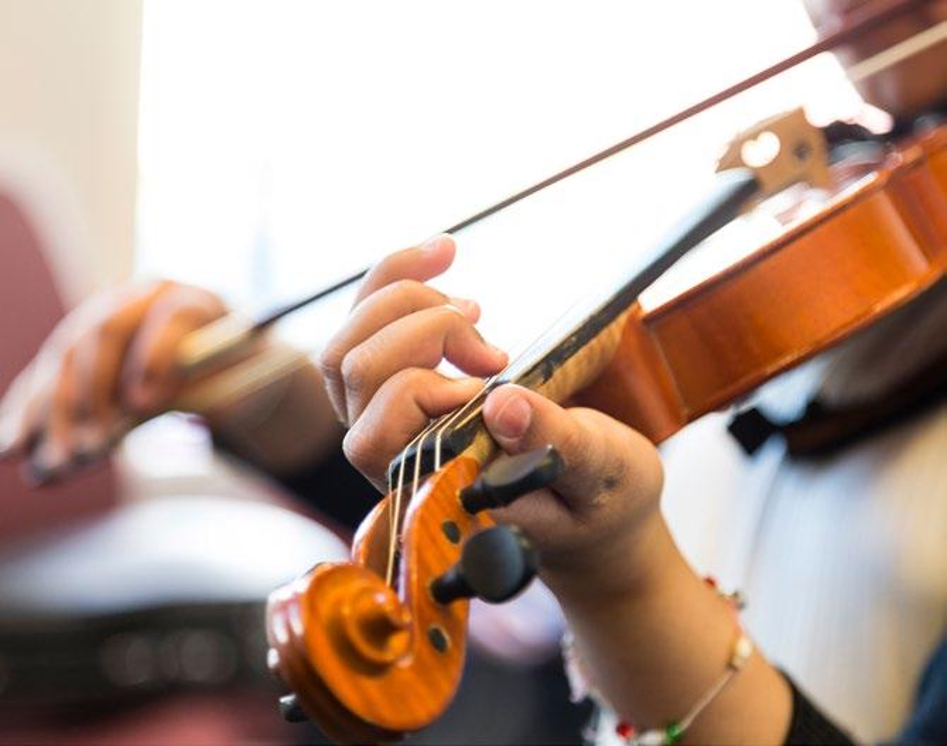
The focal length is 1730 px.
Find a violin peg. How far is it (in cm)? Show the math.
Position in the image: (512, 479)
Opposite edges: (461, 502), (560, 457)
Size in the image = √((560 − 461)² + (502 − 457)²) = 109 px
Physical size ≈ 3.6 cm
Depth = focal length × physical size / size in the image = 1730 × 3.6 / 109 = 57.1 cm
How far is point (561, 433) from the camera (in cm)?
65.8
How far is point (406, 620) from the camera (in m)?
0.54
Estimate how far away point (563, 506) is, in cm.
71.6
